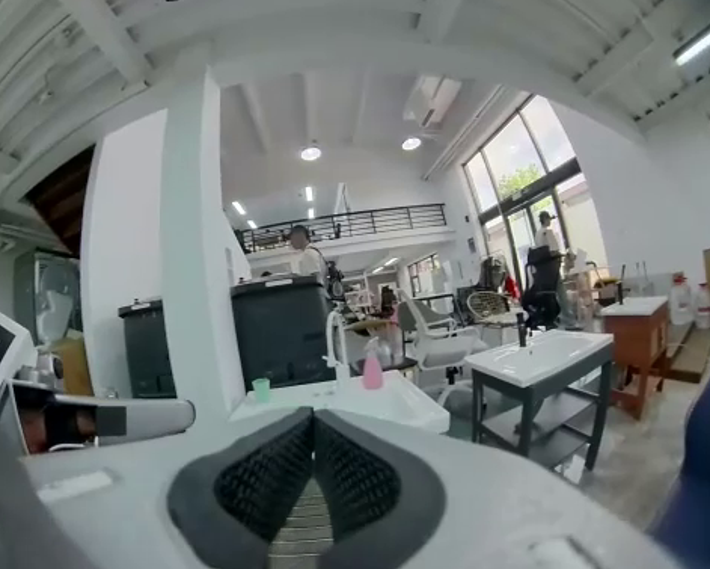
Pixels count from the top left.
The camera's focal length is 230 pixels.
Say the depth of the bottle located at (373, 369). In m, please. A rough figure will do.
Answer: From the lens, the bottle located at (373, 369) is about 0.9 metres away.
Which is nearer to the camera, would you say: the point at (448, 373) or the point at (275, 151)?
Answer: In the comparison between the point at (448, 373) and the point at (275, 151), the closer to the camera is the point at (448, 373).
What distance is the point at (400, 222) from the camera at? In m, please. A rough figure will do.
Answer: Along the camera's viewing axis, the point at (400, 222) is 6.8 metres out.
